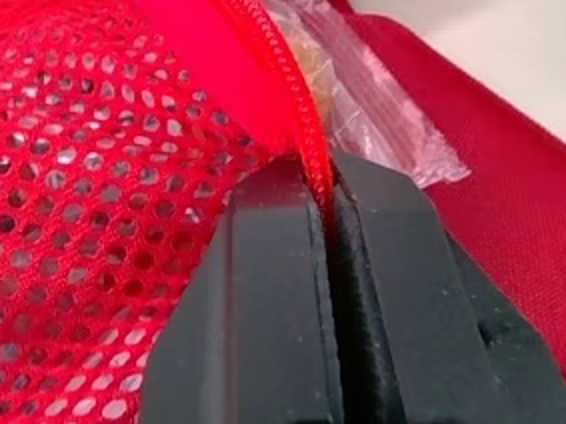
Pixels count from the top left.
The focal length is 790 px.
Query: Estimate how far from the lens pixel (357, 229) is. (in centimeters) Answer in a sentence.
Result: Relative to the camera, pixel (357, 229) sits at a depth of 7.4 cm.
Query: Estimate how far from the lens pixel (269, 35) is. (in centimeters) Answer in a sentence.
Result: Relative to the camera, pixel (269, 35) sits at a depth of 10.0 cm.
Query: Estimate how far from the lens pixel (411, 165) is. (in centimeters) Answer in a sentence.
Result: Relative to the camera, pixel (411, 165) sits at a depth of 13.4 cm.
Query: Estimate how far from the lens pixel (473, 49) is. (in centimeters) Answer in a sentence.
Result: Relative to the camera, pixel (473, 49) sits at a depth of 16.4 cm.
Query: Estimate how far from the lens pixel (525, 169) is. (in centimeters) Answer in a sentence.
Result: Relative to the camera, pixel (525, 169) sits at a depth of 14.7 cm.
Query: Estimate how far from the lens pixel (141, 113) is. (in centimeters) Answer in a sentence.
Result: Relative to the camera, pixel (141, 113) sits at a depth of 11.3 cm.
